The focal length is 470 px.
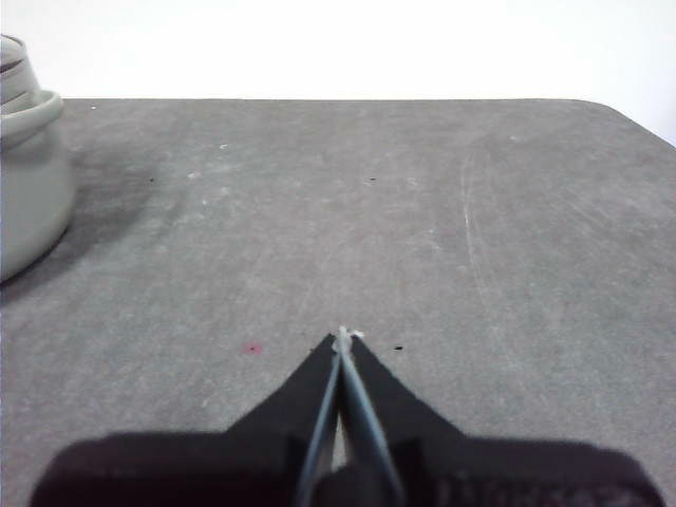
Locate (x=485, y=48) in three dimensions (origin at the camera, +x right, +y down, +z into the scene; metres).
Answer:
(0.200, -0.294, 0.690)

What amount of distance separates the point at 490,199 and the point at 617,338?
0.19m

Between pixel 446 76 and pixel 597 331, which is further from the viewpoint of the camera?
pixel 446 76

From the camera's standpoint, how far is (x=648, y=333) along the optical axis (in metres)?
0.31

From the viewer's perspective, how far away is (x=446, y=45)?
687 millimetres

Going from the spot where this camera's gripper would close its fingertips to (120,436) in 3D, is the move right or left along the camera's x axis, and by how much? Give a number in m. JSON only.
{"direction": "left", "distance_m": 0.026}

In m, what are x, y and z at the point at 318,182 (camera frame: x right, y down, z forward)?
(-0.029, -0.072, 0.487)

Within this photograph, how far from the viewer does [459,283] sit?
34.8 cm

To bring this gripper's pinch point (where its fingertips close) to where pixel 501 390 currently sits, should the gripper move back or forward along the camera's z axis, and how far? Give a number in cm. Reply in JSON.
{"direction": "forward", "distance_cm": 13.3}

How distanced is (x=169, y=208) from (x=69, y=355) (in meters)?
0.18

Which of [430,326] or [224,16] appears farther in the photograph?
[224,16]

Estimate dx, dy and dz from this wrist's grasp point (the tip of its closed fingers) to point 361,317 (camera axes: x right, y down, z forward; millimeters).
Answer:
(10, 18, 182)

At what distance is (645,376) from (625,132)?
0.45 m

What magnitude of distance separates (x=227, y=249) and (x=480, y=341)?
205 millimetres

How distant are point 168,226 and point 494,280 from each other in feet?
0.89

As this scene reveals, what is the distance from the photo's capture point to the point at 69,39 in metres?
0.67

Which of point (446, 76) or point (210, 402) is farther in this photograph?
point (446, 76)

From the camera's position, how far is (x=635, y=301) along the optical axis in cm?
33.2

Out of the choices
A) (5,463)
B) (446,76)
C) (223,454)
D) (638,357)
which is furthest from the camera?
(446,76)

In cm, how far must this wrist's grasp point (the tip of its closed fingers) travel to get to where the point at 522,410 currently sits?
16.5

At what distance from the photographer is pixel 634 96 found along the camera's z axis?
729mm

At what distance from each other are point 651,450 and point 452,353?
4.26 inches

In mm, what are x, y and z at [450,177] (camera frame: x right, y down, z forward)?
(110, -78, 501)

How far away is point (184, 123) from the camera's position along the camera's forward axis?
0.63m

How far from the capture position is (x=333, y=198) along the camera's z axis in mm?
458

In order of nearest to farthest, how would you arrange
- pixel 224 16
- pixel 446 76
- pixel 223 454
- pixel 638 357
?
pixel 223 454 → pixel 638 357 → pixel 224 16 → pixel 446 76

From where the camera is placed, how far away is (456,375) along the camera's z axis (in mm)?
275
